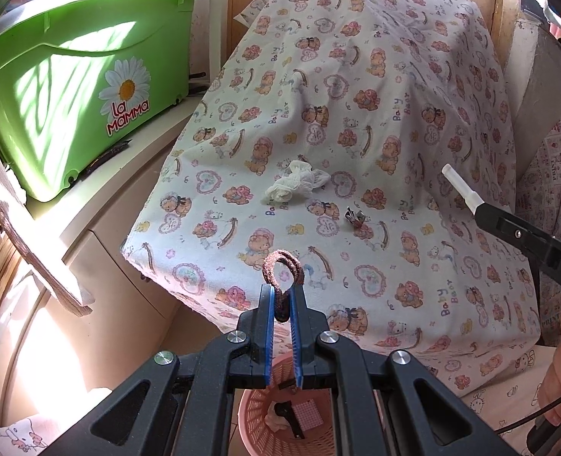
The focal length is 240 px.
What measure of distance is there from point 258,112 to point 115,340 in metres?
0.452

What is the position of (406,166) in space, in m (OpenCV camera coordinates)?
(0.158, -0.077, 0.259)

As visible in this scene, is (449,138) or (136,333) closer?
(449,138)

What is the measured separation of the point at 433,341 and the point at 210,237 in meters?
0.244

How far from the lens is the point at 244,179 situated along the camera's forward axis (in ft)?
0.934

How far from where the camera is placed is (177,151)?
30.6 centimetres

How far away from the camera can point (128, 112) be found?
0.956 feet

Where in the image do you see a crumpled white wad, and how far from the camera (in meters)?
(297,185), 0.258 meters

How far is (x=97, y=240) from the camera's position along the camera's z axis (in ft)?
0.828

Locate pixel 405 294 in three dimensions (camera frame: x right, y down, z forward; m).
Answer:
(0.122, 0.065, 0.199)

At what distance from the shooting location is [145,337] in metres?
0.416

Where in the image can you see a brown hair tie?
(282,278)

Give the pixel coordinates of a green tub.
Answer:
[78,102]

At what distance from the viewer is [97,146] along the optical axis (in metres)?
0.257

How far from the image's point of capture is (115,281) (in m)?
0.304

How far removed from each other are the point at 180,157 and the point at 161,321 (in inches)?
15.80

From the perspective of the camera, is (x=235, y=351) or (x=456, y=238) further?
(x=456, y=238)

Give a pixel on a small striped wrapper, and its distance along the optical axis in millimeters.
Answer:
[355, 218], 248 millimeters

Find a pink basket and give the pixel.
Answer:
(258, 411)

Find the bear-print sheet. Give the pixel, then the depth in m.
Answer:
(357,109), 0.264 m

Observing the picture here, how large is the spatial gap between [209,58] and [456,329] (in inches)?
24.83

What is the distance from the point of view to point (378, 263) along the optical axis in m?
0.223

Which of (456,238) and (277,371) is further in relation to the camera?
(277,371)
